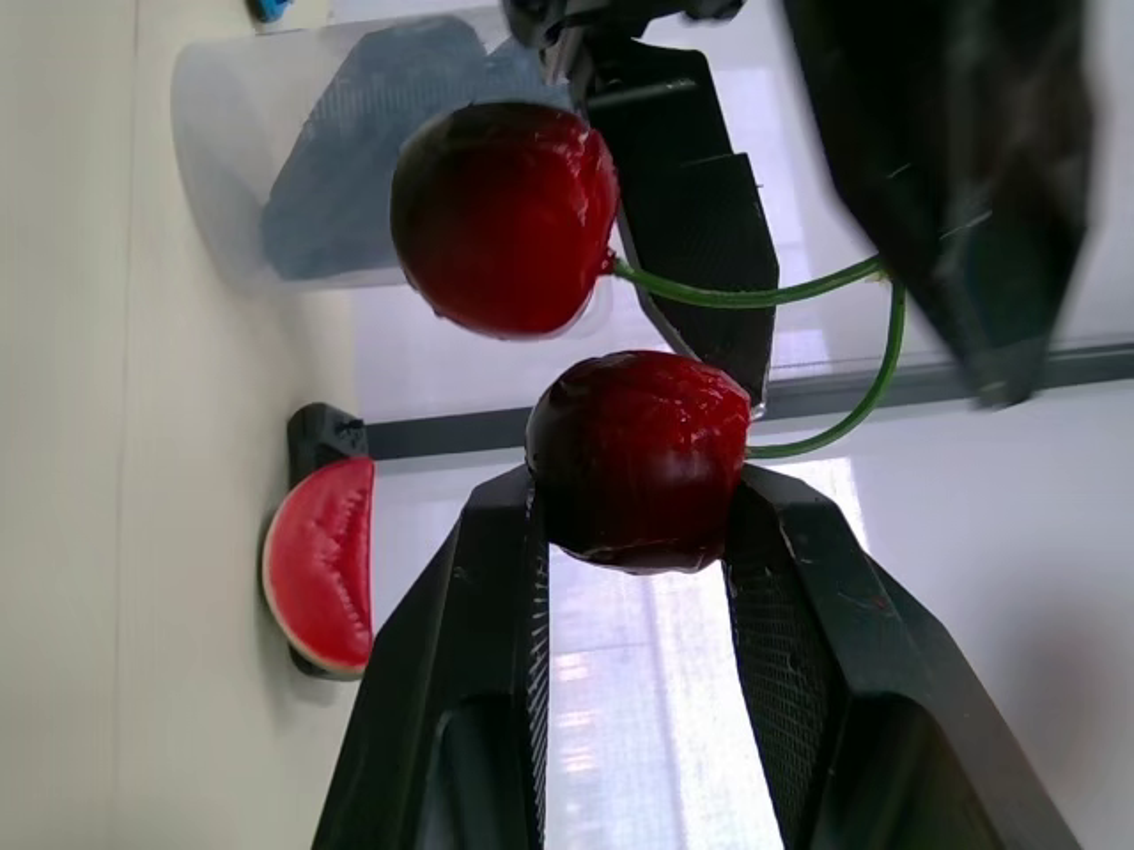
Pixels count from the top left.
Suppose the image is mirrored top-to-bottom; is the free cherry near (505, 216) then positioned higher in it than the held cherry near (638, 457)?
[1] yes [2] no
[2] no
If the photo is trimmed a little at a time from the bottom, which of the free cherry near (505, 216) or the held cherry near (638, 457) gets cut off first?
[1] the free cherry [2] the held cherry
[2] the held cherry
